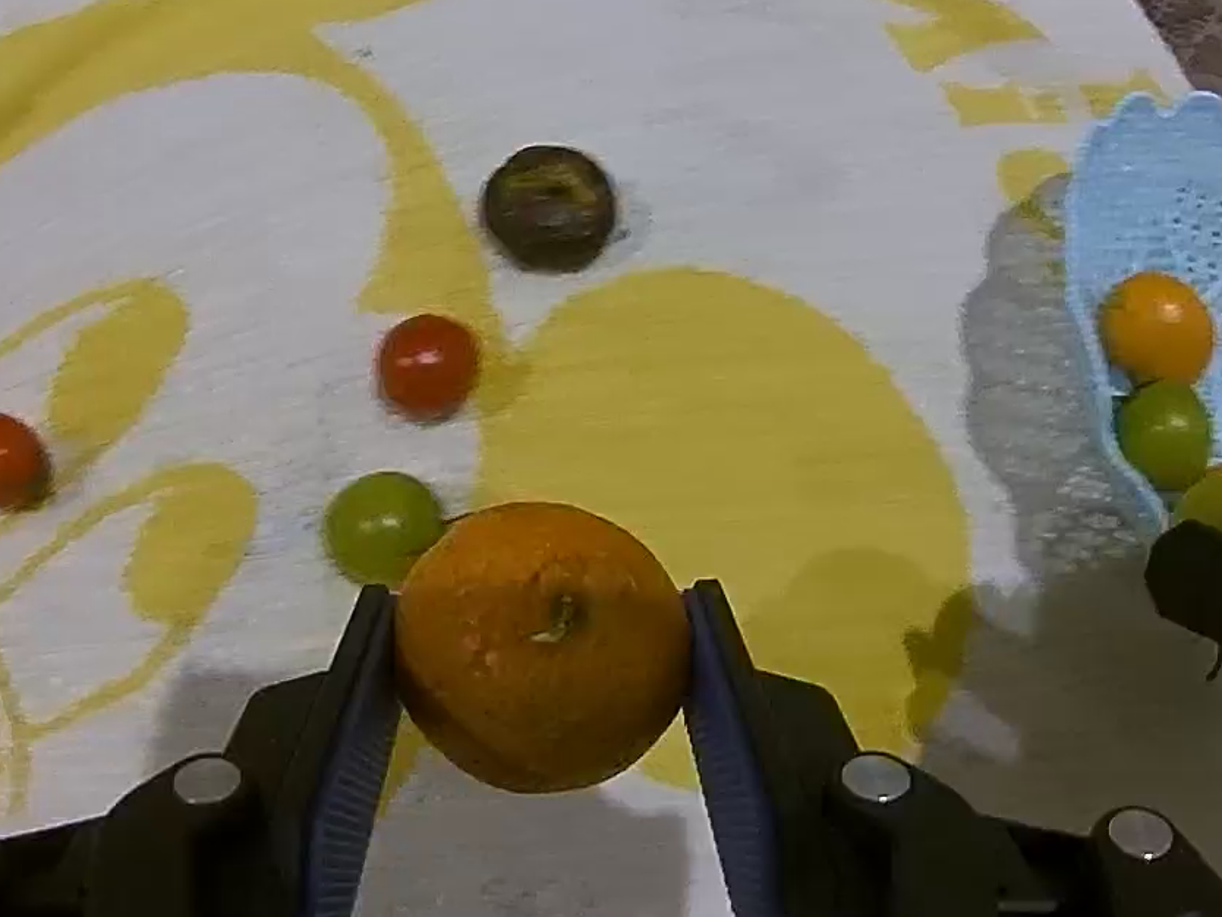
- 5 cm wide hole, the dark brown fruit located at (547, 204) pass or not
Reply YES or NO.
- YES.
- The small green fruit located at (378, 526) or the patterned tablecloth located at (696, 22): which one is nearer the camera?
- The small green fruit.
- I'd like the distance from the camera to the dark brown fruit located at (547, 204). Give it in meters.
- 0.254 m.
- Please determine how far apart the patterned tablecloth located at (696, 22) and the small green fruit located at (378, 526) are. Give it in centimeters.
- 22.0 cm.
